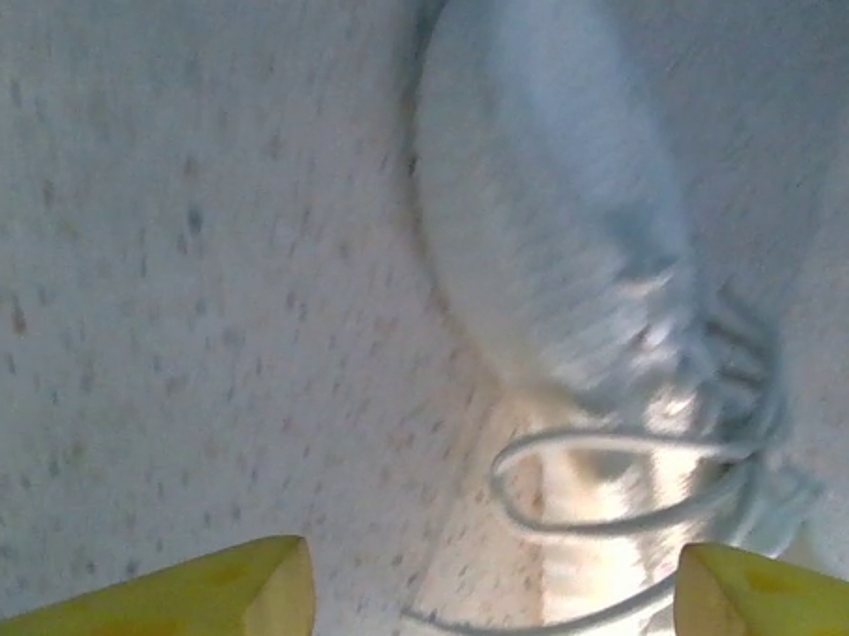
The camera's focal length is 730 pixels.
Input: Could you tell me the side and height adjustment to line the gripper up with the shoe at (554, 212) (millimetres)?
Output: Right by 15 mm; up by 13 mm.
